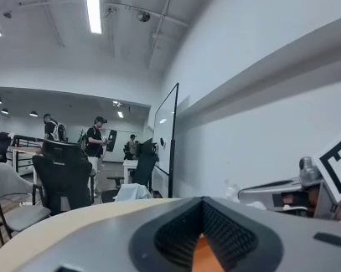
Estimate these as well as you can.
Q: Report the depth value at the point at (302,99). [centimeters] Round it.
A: 35
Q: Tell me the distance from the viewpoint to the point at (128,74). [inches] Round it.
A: 119
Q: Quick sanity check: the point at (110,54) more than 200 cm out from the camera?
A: yes
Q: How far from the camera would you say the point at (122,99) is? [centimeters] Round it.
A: 297
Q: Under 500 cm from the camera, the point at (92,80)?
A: yes
